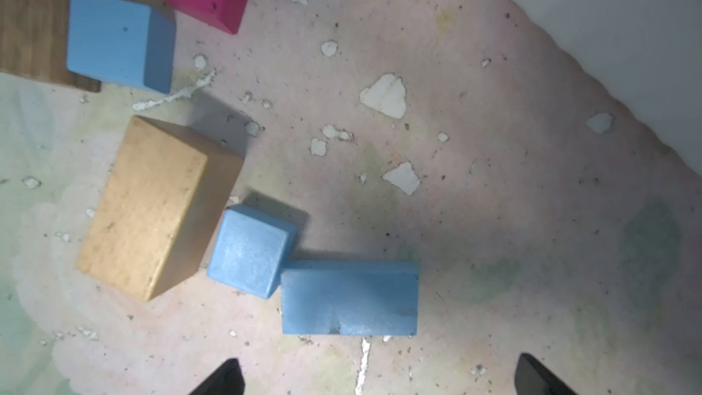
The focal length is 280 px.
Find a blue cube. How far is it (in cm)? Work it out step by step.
Pixel: (256, 237)
Edge pixels: (217, 238), (284, 263)
Apparent size = √((284 − 217)² + (263 − 238)²) = 72 px
Physical size ≈ 3.0 cm
Depth = focal length × physical size ÷ apparent size = 280 × 3.0 ÷ 72 = 11.7 cm
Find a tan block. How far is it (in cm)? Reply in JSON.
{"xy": [172, 178], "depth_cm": 10.5}
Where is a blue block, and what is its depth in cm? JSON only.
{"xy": [119, 33], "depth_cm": 11.1}
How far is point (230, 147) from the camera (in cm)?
13.1
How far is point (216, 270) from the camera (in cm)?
12.3
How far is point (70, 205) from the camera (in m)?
0.134
